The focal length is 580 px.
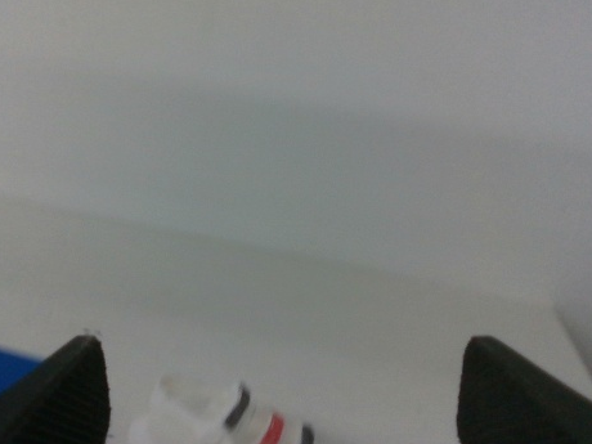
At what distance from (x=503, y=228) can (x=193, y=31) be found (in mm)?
381

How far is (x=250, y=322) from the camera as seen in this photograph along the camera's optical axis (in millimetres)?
507

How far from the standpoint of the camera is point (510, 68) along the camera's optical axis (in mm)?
574

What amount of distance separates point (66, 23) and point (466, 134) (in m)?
0.432

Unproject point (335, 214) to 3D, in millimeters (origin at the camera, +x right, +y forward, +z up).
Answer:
(43, 644, 8)

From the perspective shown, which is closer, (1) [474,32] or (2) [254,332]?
(2) [254,332]

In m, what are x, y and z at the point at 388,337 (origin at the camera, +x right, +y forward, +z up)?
(0.082, 0.529, -0.104)

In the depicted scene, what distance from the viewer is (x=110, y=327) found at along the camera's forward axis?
0.461 metres

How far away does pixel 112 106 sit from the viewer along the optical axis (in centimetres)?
63.1

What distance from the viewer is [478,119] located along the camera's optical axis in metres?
0.593

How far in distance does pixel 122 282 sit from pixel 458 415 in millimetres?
447

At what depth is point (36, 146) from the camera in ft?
2.164

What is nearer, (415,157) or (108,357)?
(108,357)

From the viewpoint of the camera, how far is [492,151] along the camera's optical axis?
0.603 meters

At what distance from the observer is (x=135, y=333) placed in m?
0.461

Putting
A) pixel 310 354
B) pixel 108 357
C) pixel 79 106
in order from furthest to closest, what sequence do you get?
pixel 79 106 > pixel 310 354 > pixel 108 357

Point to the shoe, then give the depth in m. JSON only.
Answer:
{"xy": [223, 424], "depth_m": 0.355}

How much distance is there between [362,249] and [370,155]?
0.107m
